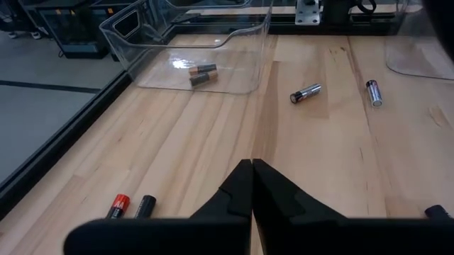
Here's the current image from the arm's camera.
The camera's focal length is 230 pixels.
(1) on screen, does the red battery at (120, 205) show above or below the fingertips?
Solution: Below
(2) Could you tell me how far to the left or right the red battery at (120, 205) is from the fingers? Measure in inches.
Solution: Left 4.7 in
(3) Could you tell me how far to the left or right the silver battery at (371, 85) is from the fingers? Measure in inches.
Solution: Right 7.7 in
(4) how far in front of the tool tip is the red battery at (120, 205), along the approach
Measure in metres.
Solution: 0.093 m
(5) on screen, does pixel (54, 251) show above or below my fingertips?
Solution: Below
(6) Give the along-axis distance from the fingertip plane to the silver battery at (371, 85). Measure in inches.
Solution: 9.4 in
